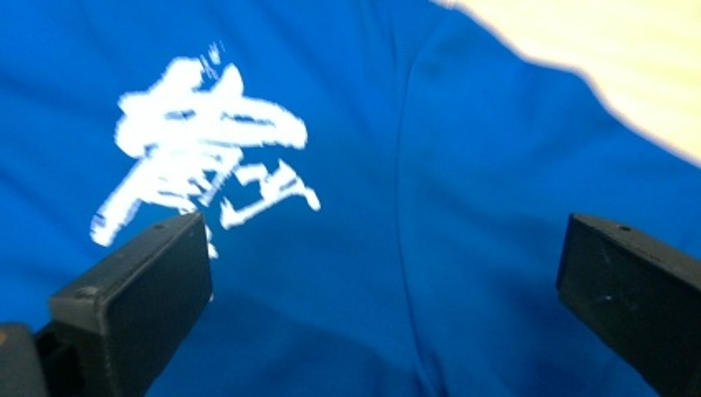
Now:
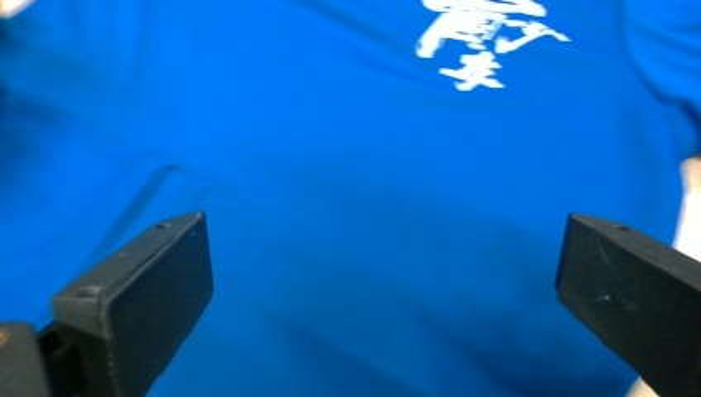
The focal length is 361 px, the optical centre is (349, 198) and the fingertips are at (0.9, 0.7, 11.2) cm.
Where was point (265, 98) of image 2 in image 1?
out of view
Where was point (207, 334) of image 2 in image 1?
out of view
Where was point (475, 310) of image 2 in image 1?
out of view
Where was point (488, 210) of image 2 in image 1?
out of view
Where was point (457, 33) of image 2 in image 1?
[159, 194]
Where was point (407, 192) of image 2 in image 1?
out of view
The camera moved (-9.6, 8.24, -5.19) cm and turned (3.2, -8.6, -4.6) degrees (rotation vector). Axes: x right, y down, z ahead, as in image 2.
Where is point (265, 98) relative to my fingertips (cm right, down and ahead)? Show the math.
Same point in image 1: out of view, so can't triangulate
Depth: about 16.8 cm
Right of the camera = (x - centre x) * depth / focal length = (265 - 349) * 16.8 / 361 = -3.9 cm
Down from the camera = (y - centre y) * depth / focal length = (98 - 198) * 16.8 / 361 = -4.7 cm
From the fingertips = (right, down, depth) - fingertips = (-3.9, -4.7, 16.8) - (0.9, 0.7, 11.2) = (-4.8, -5.4, 5.6) cm
Between the fingers? no
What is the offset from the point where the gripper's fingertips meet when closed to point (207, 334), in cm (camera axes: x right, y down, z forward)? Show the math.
Same point in image 1: out of view, so can't triangulate
Depth: about 11.9 cm
Right of the camera = (x - centre x) * depth / focal length = (207 - 349) * 11.9 / 361 = -4.7 cm
Down from the camera = (y - centre y) * depth / focal length = (334 - 198) * 11.9 / 361 = 4.5 cm
From the fingertips = (right, down, depth) - fingertips = (-4.7, 4.5, 11.9) - (0.9, 0.7, 11.2) = (-5.6, 3.8, 0.7) cm
Between the fingers? no
